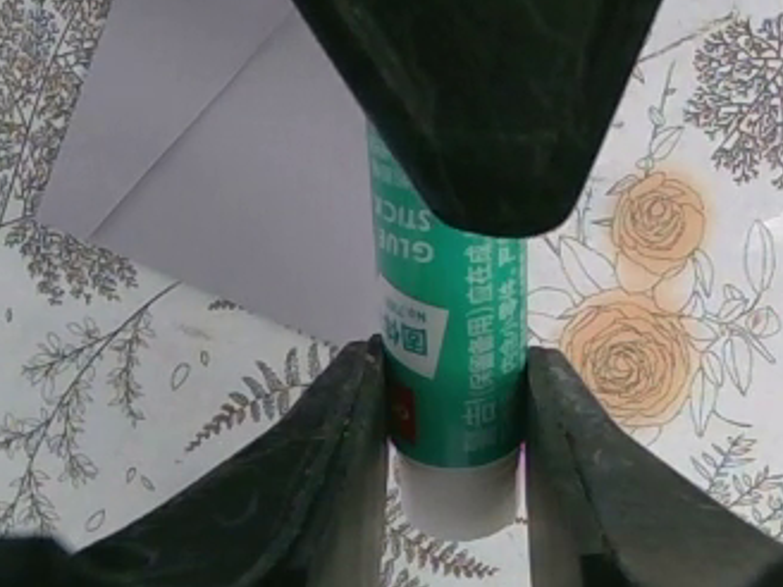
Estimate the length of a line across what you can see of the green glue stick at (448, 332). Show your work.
True size ~ 1.8 cm
Opposite edges: (382, 338), (522, 326)
Size in the image = sqrt((522 - 382)**2 + (338 - 326)**2) = 141 px
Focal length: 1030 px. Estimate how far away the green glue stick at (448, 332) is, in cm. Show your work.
Distance from the camera = focal length * true size / size in the image = 1030 * 1.8 / 141 = 13.1 cm
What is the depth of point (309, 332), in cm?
29.7
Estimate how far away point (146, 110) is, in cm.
29.1
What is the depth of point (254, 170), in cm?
29.3
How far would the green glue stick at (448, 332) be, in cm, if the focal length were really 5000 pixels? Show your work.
Distance from the camera = focal length * true size / size in the image = 5000 * 1.8 / 141 = 63.8 cm
